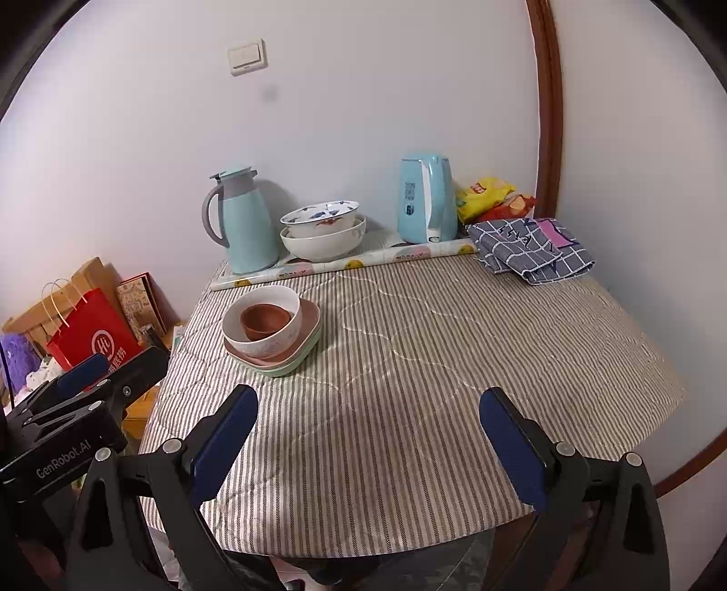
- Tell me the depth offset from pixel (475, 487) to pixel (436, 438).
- Around 5.2 cm.
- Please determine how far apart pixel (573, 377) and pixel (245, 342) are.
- Around 47.9 cm.
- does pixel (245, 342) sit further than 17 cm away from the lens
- Yes.
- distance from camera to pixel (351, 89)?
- Around 51.3 cm.
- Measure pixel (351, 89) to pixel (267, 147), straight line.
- Around 24.7 cm.
